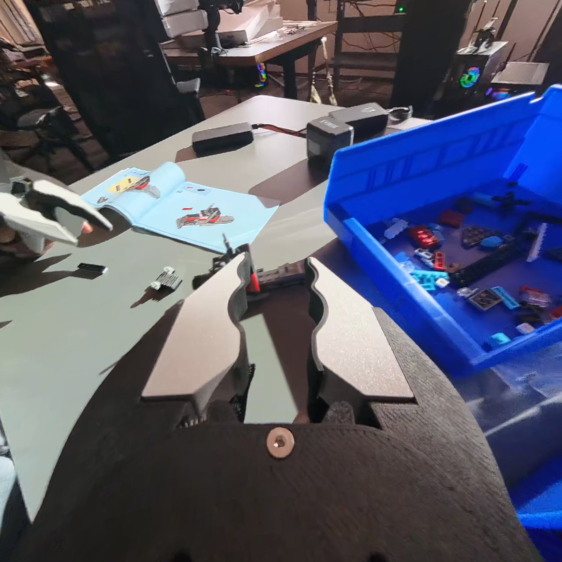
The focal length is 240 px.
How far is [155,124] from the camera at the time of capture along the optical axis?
1190 millimetres

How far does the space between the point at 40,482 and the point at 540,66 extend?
2.743m

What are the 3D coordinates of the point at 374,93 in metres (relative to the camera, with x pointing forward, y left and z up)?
(2.968, -1.181, 2.364)

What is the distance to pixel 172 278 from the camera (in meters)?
0.278

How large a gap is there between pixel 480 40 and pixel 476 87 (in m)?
0.320

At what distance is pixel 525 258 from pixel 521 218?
0.070m

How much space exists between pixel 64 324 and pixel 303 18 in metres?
4.418

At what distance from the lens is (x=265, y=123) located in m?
0.561

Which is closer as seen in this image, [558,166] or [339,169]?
[339,169]

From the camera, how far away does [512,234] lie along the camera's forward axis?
0.268 meters

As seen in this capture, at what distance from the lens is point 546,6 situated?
6.552 feet

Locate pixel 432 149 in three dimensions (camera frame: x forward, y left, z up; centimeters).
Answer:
(26.4, -17.0, 14.8)

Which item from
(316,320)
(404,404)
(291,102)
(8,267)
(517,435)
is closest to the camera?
(404,404)

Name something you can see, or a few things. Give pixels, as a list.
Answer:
- truck (261, 278)
- blue bin (380, 243)

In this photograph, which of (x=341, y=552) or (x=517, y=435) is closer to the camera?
(x=341, y=552)

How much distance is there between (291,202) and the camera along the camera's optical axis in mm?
360

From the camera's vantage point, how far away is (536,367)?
18.8 cm

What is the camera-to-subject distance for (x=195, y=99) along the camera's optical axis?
995mm
